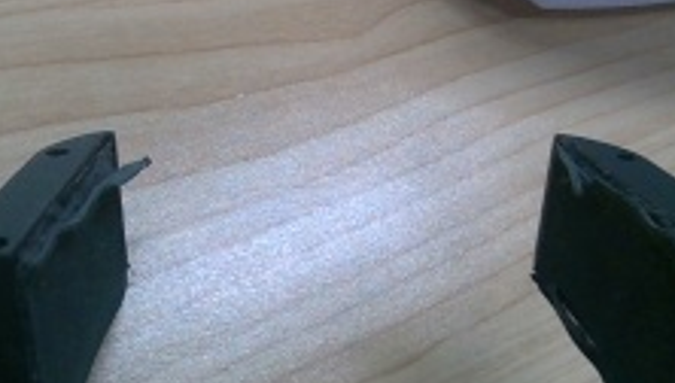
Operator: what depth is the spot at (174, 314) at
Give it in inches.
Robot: 4.1in, roughly.
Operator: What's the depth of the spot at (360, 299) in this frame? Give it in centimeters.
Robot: 11.6cm or so.
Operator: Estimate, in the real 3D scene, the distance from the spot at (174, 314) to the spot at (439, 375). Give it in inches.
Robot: 1.8in
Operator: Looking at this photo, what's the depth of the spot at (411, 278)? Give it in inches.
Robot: Looks like 4.8in.
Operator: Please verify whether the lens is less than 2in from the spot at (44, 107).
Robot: no
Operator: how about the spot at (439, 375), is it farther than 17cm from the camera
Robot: no
